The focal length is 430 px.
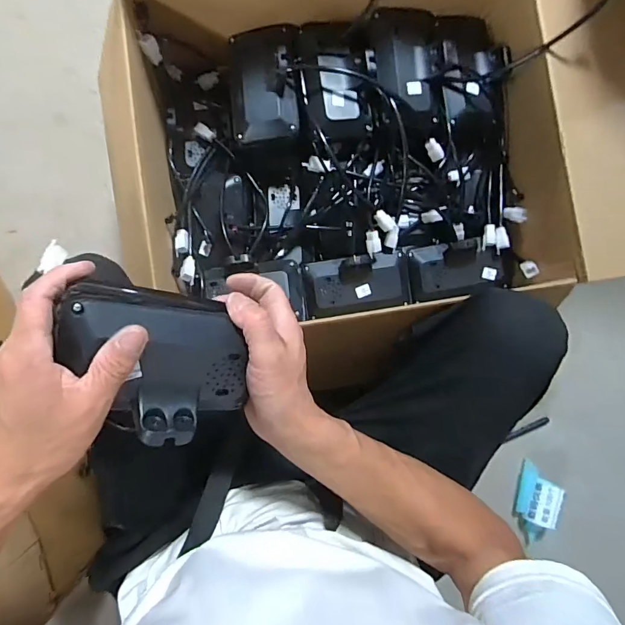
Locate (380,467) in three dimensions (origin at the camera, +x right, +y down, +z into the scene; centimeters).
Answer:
(6.1, 13.9, 38.0)

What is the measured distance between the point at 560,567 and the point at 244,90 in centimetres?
64.0

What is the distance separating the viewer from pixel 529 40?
565 millimetres

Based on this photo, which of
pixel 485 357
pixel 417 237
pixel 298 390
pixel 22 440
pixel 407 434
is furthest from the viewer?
pixel 417 237

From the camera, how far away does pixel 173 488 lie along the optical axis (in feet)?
1.659

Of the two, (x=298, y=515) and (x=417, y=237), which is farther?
(x=417, y=237)

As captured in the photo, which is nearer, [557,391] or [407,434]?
[407,434]

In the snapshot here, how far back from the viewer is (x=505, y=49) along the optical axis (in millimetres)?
607

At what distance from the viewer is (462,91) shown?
2.062 feet

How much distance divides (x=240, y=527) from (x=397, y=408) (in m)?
0.252

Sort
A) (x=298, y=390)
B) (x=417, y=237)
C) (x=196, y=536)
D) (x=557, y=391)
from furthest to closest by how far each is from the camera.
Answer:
1. (x=557, y=391)
2. (x=417, y=237)
3. (x=196, y=536)
4. (x=298, y=390)

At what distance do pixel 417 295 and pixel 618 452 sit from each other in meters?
0.577

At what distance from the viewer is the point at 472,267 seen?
65.0cm

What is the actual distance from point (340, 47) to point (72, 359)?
0.546 metres

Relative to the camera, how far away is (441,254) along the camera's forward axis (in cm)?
64.6

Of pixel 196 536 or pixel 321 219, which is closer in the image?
pixel 196 536

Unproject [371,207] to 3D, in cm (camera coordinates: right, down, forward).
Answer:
(8.4, -14.8, 60.3)

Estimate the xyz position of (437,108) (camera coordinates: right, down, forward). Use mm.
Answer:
(184, -301, 627)

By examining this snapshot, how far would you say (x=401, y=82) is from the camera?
0.595m

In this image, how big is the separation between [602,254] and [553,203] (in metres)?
0.244

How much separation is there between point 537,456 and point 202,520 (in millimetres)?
799

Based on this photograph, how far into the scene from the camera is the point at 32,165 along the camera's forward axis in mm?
854

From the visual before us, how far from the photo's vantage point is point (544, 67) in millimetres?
544
